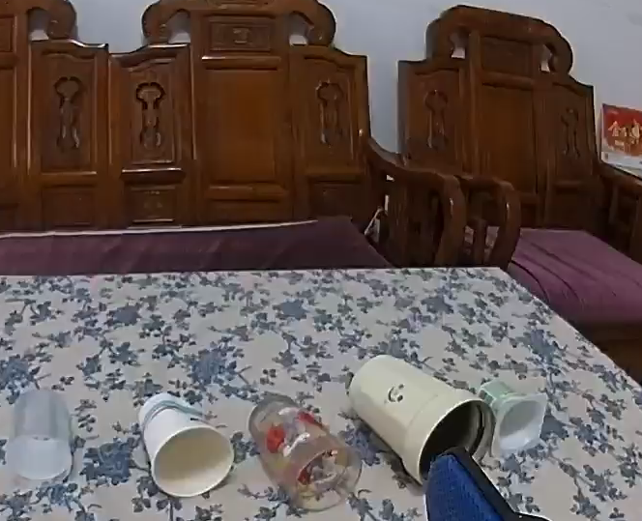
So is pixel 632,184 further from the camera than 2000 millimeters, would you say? no
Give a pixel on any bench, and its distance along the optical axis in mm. 62,259, 1247 millimeters
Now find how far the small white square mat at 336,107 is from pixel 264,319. not visible
